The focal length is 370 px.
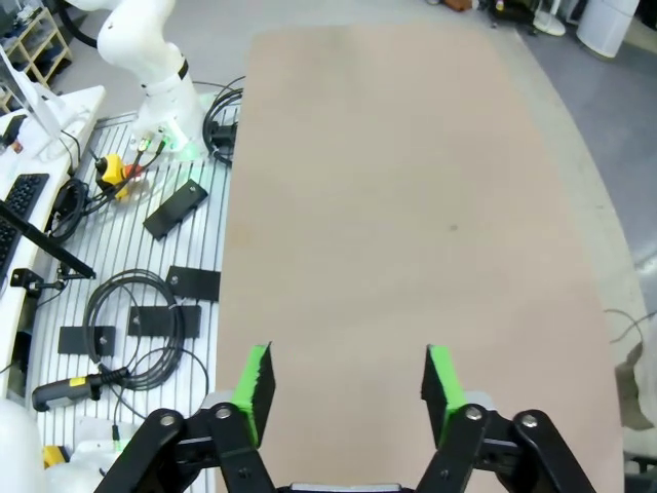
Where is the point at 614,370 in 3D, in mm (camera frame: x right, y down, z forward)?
(445, 178, 441)

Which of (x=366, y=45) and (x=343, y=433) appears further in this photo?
(x=366, y=45)

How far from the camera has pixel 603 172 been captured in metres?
1.687

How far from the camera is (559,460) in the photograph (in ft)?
0.233

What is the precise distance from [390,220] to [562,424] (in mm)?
405

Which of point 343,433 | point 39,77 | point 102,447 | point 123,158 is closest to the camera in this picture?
point 343,433

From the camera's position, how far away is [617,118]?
1882mm

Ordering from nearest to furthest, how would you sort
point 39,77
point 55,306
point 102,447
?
point 102,447, point 55,306, point 39,77

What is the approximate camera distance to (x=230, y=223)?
57.4 centimetres

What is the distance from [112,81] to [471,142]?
2.646 meters

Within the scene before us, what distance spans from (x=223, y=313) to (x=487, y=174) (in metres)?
0.488

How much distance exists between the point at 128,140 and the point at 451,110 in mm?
800

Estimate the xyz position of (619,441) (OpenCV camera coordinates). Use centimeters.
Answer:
(44.4, 28.3, 39.2)

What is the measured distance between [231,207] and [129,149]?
484mm

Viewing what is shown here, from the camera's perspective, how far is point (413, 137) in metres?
0.636

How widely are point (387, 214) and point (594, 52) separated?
10.415ft

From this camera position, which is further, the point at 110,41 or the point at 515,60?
the point at 515,60

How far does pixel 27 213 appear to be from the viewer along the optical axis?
697 millimetres

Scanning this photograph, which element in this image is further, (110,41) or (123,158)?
(123,158)

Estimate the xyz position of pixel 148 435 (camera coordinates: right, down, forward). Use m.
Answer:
(-0.048, 0.048, 0.083)

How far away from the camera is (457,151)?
62.0cm

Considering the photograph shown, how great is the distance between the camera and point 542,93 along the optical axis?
193.7 centimetres

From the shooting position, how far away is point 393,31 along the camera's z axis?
2.607 feet
